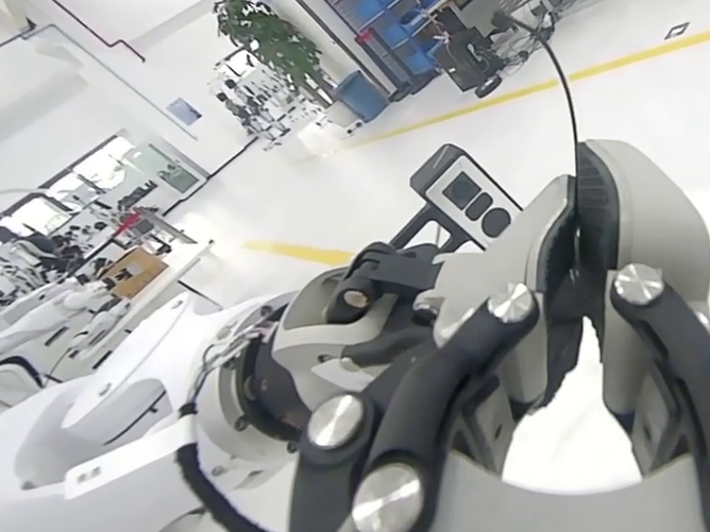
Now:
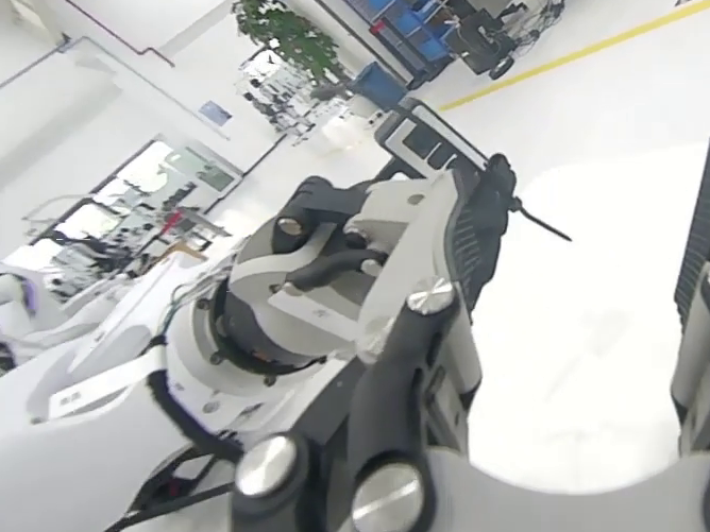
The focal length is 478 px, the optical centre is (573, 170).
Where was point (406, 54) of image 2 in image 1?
[391, 66]
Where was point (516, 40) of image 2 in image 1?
[504, 60]
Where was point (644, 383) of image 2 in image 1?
hidden
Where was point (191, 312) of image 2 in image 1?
[219, 374]
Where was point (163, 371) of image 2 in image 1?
[193, 445]
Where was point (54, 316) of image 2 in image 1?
out of view
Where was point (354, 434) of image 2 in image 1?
on the gripper
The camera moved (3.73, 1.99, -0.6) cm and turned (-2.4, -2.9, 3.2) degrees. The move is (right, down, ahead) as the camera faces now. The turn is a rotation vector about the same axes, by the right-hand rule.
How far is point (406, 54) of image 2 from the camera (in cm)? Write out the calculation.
Match in image 1: (391, 66)
Lens distortion: small
Without the rotation = (391, 66) rotated by (2.4, 2.9, -3.2) degrees = (411, 57)
Shift in x = 411 - 406 = 5 px, too small to triangulate
Depth by eye ≈ 502.3 cm
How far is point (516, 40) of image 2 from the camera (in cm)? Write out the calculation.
Match in image 1: (504, 60)
Lens distortion: small
Without the rotation = (504, 60) rotated by (2.4, 2.9, -3.2) degrees = (521, 43)
Shift in x = 521 - 516 = 5 px, too small to triangulate
Depth by eye ≈ 396.3 cm
